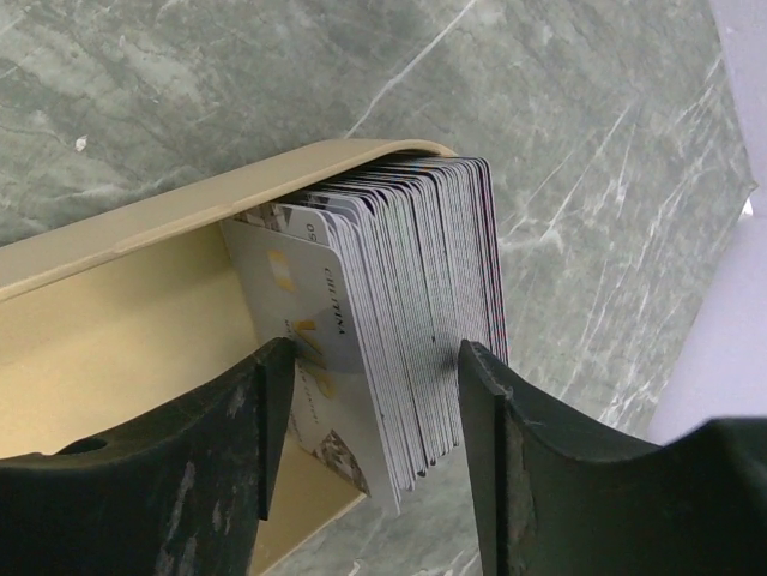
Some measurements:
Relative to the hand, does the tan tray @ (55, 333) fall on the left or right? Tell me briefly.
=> Easy: left.
